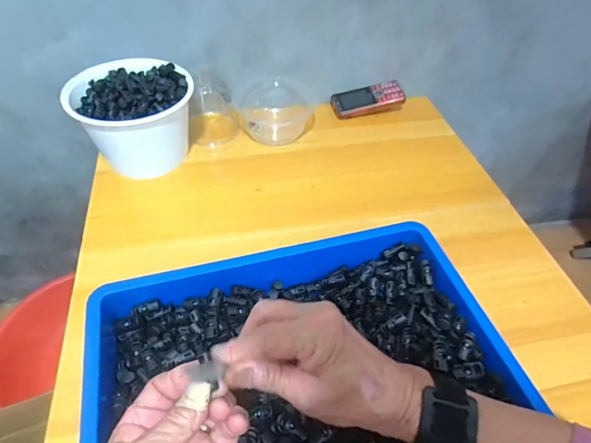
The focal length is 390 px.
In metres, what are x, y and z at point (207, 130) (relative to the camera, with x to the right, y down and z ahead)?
(-0.151, -0.158, 0.670)

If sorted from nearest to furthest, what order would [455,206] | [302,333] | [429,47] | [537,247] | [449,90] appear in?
[302,333], [537,247], [455,206], [429,47], [449,90]

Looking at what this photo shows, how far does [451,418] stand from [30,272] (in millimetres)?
995

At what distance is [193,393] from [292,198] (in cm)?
36.9

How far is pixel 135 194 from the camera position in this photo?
567 millimetres

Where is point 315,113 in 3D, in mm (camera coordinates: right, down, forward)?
(37, -198, 710)

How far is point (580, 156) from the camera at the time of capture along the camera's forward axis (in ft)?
3.507

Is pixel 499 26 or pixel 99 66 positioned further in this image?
pixel 499 26

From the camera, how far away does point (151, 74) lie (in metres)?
0.575

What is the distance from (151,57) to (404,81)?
0.448 metres

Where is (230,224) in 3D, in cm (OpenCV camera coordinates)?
(-9.7, 0.4, 57.7)

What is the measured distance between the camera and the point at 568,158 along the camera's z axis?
1.054 metres

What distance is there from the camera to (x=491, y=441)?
25.5 centimetres

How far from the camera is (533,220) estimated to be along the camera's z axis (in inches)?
48.25

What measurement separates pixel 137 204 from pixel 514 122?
2.819 feet

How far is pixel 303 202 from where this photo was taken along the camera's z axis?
595 millimetres

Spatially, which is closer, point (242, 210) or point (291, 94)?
point (242, 210)

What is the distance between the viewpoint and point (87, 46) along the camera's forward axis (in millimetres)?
578

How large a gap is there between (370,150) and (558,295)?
0.319 meters

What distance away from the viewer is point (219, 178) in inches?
23.84

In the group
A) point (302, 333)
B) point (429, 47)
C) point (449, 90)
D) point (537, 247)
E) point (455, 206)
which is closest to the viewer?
point (302, 333)

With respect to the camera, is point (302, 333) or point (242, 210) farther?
point (242, 210)

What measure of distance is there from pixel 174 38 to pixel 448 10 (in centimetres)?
44.3
